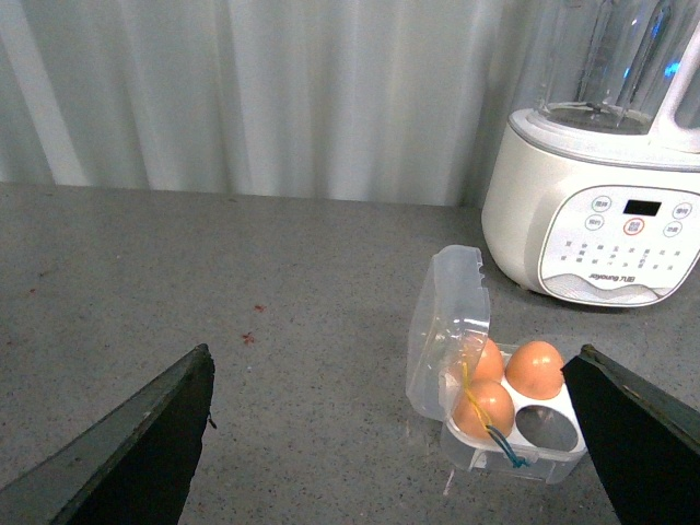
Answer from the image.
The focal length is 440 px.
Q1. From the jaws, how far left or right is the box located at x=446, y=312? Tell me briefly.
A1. Estimate: 5 centimetres to the right.

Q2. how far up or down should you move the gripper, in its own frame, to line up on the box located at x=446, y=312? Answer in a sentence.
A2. It's 8 centimetres down.

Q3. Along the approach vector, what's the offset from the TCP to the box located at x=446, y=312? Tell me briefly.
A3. Roughly 13 centimetres ahead of the tips.

